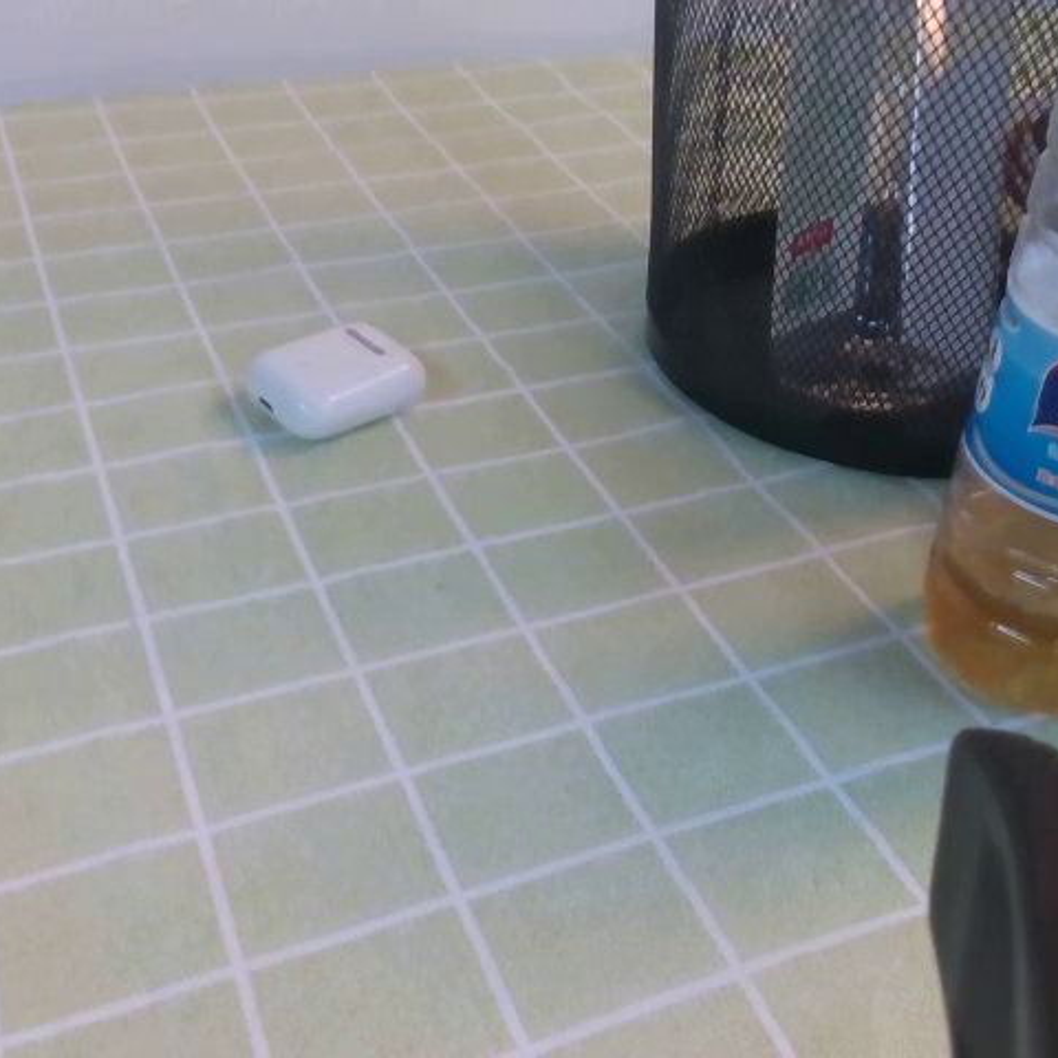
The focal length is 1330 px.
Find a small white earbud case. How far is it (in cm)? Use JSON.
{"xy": [338, 380], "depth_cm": 43.6}
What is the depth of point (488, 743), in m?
0.336
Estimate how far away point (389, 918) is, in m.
0.294
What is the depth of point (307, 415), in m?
0.431
